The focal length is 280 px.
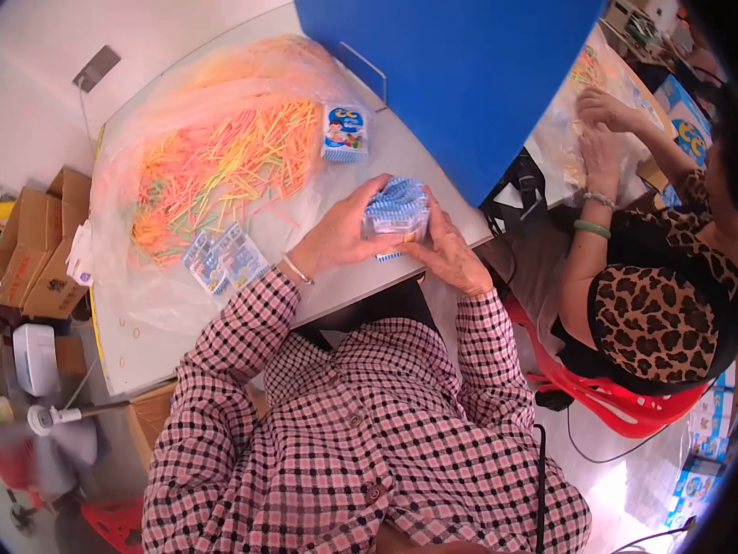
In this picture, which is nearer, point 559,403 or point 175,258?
point 175,258

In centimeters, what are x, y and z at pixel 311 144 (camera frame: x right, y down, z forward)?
(-8.6, -20.6, 39.8)

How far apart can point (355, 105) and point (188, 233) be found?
0.35 m

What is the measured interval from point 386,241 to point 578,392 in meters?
0.66

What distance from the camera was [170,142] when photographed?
414mm

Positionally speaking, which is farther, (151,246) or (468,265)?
(151,246)

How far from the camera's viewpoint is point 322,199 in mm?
400

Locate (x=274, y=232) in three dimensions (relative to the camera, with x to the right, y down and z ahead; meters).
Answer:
(-0.141, -0.067, 0.405)

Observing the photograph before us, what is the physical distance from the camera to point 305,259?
307mm

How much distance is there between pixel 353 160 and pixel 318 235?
0.537 ft

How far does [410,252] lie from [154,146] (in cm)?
54.0

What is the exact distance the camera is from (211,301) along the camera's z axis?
375 mm

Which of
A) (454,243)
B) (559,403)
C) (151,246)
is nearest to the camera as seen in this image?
(454,243)

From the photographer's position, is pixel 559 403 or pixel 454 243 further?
pixel 559 403

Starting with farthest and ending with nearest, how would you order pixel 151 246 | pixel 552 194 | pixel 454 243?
pixel 151 246 > pixel 552 194 > pixel 454 243

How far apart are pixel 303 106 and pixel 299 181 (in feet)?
0.45

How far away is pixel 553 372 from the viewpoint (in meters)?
0.62

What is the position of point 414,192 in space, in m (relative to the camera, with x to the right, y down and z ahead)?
(0.052, -0.094, 0.304)

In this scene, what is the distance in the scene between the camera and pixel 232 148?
425 mm

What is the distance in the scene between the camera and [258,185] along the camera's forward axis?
417 millimetres

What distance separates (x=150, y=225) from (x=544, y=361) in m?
1.01

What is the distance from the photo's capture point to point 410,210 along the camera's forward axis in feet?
1.01

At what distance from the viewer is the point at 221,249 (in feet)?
1.34
